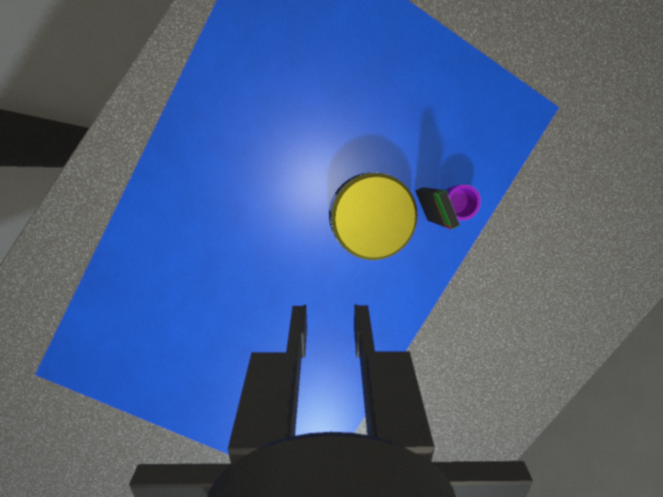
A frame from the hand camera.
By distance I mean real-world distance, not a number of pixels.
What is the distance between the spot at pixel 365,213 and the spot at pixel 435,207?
6.6 centimetres
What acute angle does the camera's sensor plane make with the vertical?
77°
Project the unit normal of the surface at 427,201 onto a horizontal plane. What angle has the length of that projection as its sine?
90°
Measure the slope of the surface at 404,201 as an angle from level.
0°
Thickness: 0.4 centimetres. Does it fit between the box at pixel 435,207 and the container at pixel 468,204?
yep
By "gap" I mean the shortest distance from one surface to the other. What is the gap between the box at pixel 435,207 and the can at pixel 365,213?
1.1 centimetres
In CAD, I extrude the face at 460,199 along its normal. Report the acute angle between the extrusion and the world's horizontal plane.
89°
